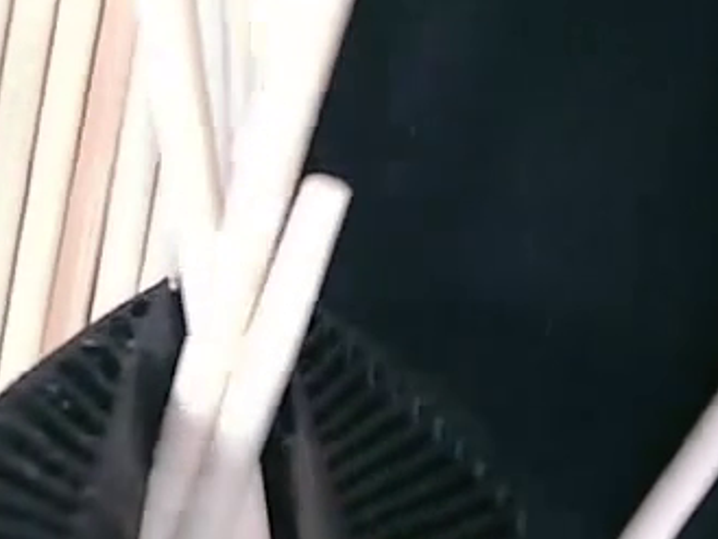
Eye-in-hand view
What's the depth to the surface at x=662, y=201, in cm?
14.4 cm

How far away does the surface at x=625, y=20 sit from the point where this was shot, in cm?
13.6 cm

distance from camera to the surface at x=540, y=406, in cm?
15.2 cm

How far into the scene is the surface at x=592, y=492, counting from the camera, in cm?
15.7 cm

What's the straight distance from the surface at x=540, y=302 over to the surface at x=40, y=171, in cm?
7.3 cm

